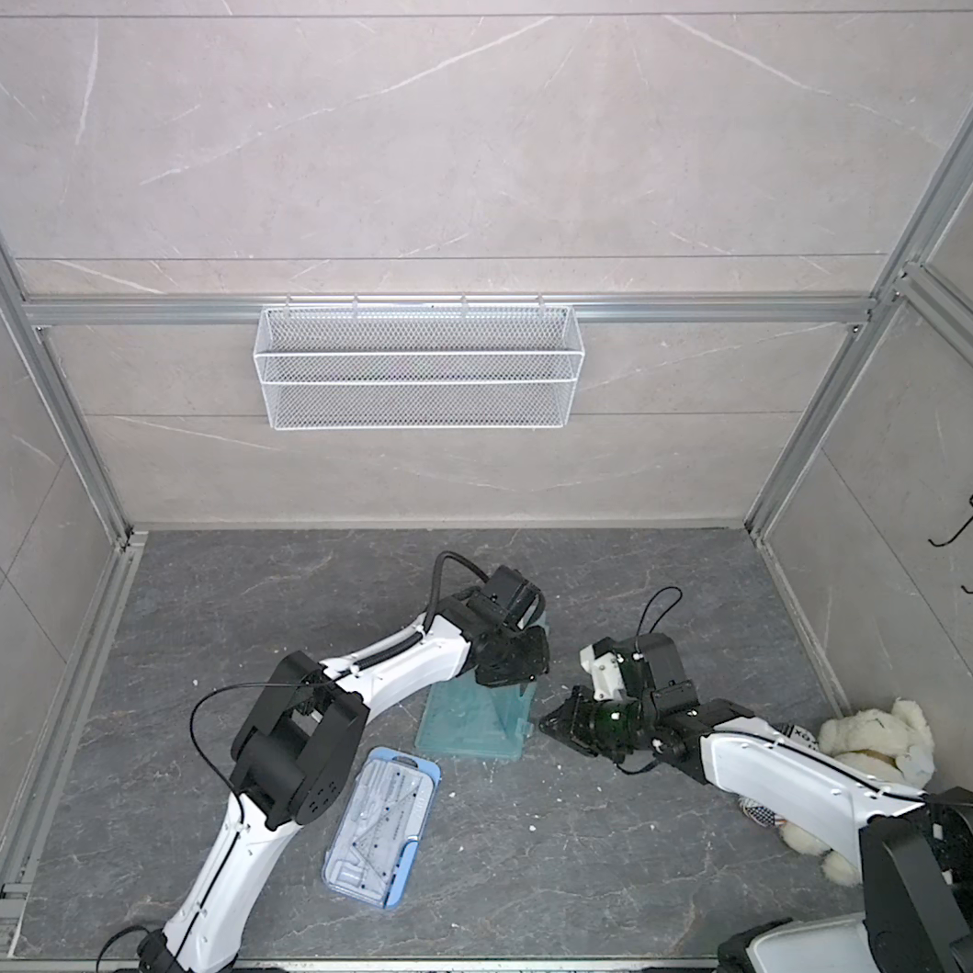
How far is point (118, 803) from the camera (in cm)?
90.5
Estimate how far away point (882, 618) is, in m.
0.99
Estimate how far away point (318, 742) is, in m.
0.57
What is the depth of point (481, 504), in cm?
123.9
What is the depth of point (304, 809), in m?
0.57
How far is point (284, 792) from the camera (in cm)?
57.4
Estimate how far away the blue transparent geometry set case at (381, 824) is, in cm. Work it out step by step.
Edges: (353, 898), (409, 751)
Physical size ≈ 20.3 cm
Size in pixels = √((409 − 353)² + (898 − 751)²) = 157 px
Focal length ≈ 670 px
Distance from the camera = focal length × physical size ÷ size in pixels = 670 × 20.3 ÷ 157 = 86.6 cm
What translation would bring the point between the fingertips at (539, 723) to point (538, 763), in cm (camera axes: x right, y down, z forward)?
0.8, 6.5, 4.7
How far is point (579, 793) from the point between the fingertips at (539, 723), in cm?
11.7
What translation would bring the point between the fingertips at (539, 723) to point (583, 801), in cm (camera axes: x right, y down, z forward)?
6.2, 10.8, 1.2
